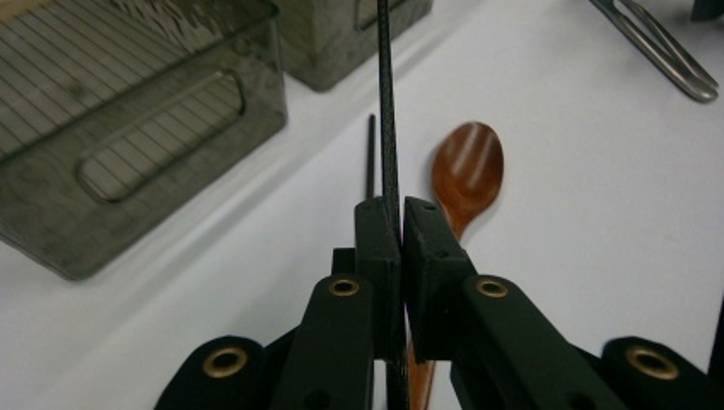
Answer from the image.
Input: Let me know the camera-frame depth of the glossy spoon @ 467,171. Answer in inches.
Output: 8.4 in.
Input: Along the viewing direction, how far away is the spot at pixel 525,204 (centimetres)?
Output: Around 22.4 cm.
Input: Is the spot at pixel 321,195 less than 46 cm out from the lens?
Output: Yes.
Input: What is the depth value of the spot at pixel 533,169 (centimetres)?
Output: Around 23.8 cm.
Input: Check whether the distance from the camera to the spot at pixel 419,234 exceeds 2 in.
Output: Yes.
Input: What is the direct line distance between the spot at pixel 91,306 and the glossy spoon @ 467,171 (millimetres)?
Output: ~207 mm
